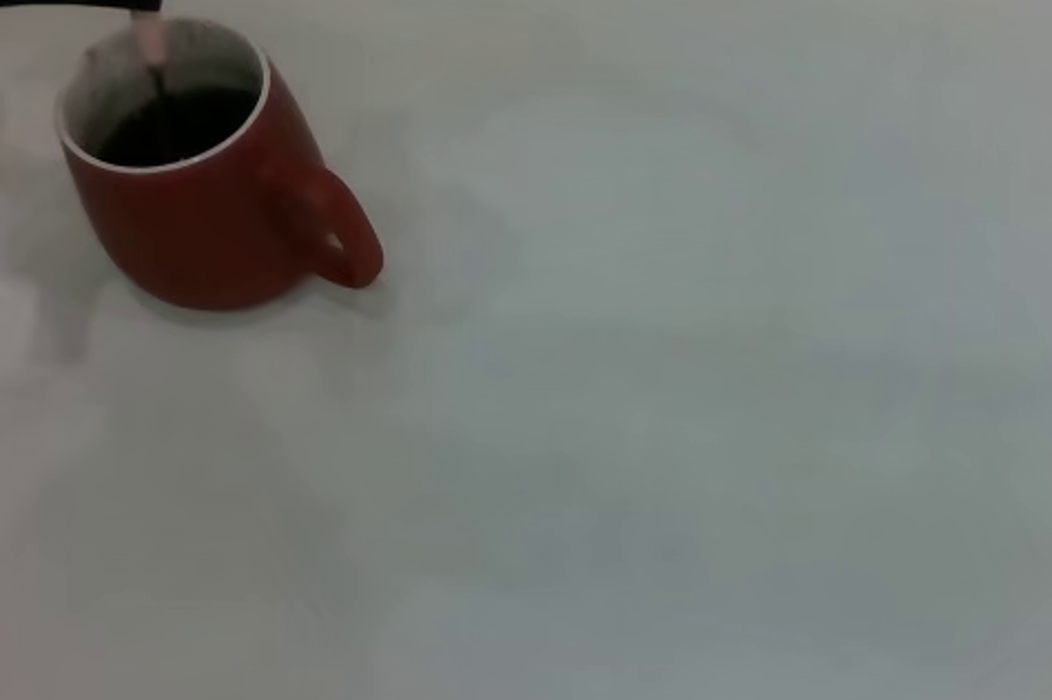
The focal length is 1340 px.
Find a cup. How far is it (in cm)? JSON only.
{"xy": [209, 213], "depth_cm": 52.7}
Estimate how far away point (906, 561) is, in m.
0.52
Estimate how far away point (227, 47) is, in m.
0.55
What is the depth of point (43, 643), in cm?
50.7
